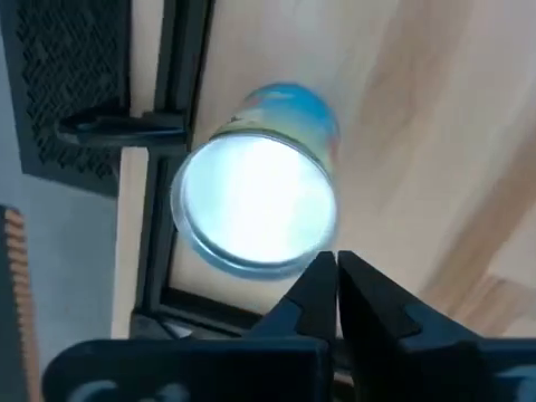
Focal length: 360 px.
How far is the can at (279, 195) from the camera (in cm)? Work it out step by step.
Actual size ≈ 6.3 cm
Opposite edges: (215, 133), (329, 244)
Apparent size = √((329 - 215)² + (244 - 133)²) = 159 px
Distance = focal length × actual size / apparent size = 360 × 6.3 / 159 = 14.3 cm
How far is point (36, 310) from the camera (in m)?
1.662
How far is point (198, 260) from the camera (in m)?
0.284
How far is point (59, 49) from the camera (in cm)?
49.1
